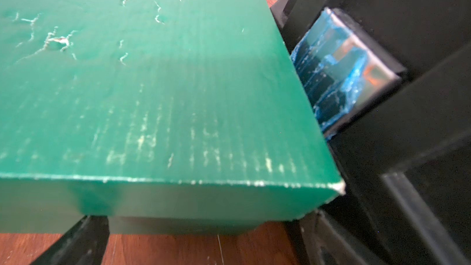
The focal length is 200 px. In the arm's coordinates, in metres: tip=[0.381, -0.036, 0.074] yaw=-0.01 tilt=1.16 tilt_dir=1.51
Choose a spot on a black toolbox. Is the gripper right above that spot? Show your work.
Black toolbox: at (420, 83)
Where the gripper would land: (210, 216)
Gap right in the image ≈ 0.065 m
Gap up in the image ≈ 0.027 m
Image right, in the arm's axes = (cos(yaw), sin(yaw)) = (cos(-0.01), sin(-0.01)) = (1.000, -0.010)
Image up, in the arm's axes = (-sin(yaw), cos(yaw)) = (0.010, 1.000)
Move = gap right × image right + gap up × image up = 0.065 × (1.000, -0.010) + 0.027 × (0.010, 1.000) = (0.065, 0.026) m
Goal = tip + move = (0.381, -0.036) + (0.065, 0.026) = (0.446, -0.010) m
Distance to move = √(0.065² + 0.026²) = 0.070 m
Lined up (within 0.02 m)? 0.070 ≥ 0.02, so no
